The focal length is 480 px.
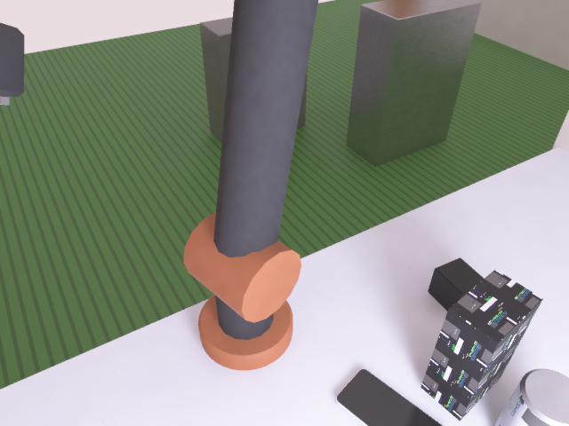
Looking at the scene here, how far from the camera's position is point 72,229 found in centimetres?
228.9

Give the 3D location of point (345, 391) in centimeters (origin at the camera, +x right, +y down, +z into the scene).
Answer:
(8.3, 24.3, 64.5)

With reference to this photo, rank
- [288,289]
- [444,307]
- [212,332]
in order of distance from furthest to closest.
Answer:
[444,307] → [212,332] → [288,289]

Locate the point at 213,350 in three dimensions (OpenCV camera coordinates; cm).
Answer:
(-9.9, 19.3, 66.7)

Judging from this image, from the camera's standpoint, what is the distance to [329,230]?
2.305 meters

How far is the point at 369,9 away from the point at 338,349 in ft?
6.784

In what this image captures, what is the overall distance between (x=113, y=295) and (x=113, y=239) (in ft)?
1.182

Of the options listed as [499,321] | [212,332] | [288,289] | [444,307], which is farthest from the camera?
[444,307]

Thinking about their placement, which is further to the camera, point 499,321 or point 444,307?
point 444,307

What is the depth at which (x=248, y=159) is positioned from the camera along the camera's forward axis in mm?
514

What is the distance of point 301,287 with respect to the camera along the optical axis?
2.629 ft

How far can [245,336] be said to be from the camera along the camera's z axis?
0.672 m

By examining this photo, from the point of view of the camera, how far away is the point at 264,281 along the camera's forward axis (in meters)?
0.585

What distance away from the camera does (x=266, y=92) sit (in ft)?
1.558

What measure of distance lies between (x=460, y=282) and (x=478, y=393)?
17.8cm

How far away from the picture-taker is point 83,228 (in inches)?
90.34

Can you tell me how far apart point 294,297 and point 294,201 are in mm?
1710

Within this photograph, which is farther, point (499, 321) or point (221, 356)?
point (221, 356)

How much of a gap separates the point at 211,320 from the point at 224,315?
55 millimetres

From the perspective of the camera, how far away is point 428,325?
0.743 m

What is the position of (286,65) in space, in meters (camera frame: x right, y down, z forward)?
(0.002, -0.145, 0.465)

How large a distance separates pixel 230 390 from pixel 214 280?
170mm

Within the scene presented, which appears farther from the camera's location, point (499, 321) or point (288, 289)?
point (288, 289)
